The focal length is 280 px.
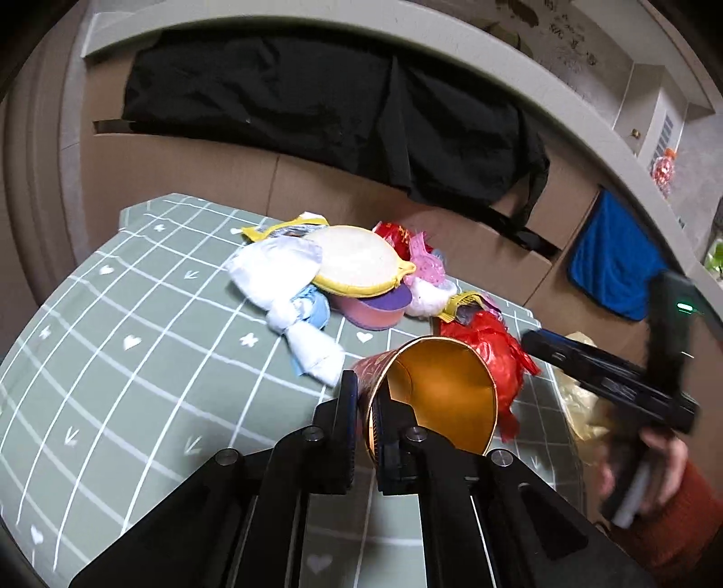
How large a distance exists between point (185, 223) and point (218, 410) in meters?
0.260

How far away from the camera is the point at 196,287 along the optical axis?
0.233 meters

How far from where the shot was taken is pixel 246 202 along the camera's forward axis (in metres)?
0.363

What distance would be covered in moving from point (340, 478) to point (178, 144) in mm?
466

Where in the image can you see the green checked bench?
(136, 362)

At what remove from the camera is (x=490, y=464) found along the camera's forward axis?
0.064m

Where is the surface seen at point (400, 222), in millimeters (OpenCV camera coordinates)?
(51, -113, 365)

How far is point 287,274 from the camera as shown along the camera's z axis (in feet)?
0.737

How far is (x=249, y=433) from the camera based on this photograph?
0.159m

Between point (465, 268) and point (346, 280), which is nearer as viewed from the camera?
point (346, 280)

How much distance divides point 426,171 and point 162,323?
1.069ft

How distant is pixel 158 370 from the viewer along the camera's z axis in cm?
16.2

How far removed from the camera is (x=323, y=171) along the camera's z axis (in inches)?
13.07

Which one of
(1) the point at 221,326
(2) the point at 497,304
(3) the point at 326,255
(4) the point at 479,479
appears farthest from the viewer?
(2) the point at 497,304

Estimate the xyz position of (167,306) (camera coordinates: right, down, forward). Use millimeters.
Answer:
(-174, 1, 204)

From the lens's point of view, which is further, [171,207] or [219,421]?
[171,207]

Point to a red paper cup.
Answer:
(434, 398)

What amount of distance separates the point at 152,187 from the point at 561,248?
0.686 m

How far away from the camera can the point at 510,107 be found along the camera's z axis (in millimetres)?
234

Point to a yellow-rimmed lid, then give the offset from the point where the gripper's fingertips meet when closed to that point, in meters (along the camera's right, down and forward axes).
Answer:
(357, 263), offset (-0.004, -0.075, 0.132)
